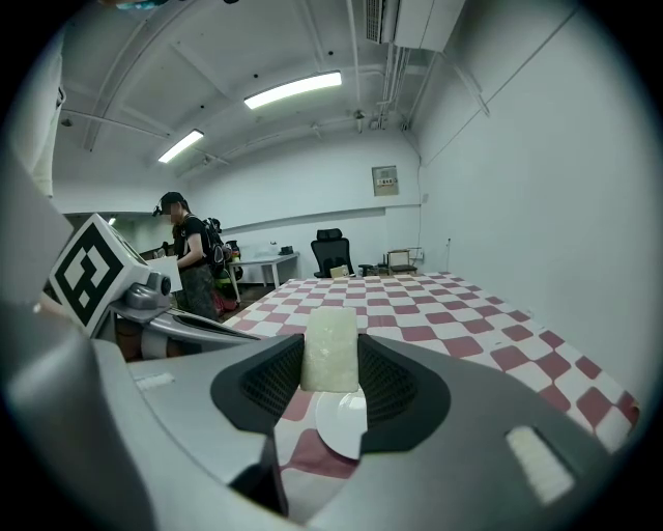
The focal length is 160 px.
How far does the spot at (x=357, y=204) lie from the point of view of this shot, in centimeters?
268.8

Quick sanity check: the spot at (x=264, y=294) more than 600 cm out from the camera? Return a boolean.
False

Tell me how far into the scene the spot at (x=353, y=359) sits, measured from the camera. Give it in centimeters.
9.0

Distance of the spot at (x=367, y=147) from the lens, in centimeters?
247.1

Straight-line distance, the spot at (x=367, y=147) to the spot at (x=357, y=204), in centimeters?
110.3

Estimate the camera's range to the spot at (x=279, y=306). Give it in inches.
23.5

